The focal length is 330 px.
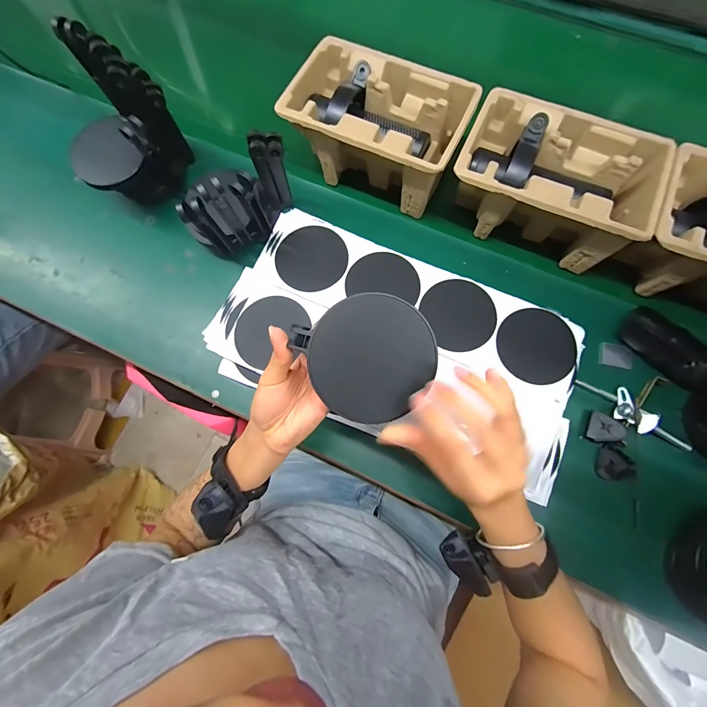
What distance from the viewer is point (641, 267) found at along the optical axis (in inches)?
17.62

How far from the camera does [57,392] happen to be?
1153 millimetres

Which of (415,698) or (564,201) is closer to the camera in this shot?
(415,698)

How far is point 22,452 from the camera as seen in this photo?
65.3 centimetres

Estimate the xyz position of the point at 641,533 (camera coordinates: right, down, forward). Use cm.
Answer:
(31.5, 19.7, 36.5)

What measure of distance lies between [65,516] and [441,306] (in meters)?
0.91

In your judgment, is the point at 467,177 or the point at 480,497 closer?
the point at 480,497

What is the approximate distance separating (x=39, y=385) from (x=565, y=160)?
1.52 m

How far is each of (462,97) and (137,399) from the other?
4.061 ft

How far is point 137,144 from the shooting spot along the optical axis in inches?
15.45

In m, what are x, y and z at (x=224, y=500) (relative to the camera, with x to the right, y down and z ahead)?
(-0.117, 0.133, 0.300)

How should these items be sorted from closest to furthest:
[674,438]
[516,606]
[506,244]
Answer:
[516,606] < [674,438] < [506,244]

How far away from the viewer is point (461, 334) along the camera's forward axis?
413mm

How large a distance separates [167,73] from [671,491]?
1600 millimetres

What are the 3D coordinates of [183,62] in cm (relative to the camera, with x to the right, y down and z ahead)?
(-60.8, -103.8, 118.9)

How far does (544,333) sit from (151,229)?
56.5 centimetres

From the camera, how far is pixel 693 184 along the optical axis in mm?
396

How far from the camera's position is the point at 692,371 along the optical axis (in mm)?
403

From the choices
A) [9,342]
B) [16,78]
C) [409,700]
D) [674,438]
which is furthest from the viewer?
[9,342]

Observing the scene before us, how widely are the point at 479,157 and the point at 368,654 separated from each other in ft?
1.69

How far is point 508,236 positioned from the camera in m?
0.50

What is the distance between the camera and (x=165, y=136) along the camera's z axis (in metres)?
0.45
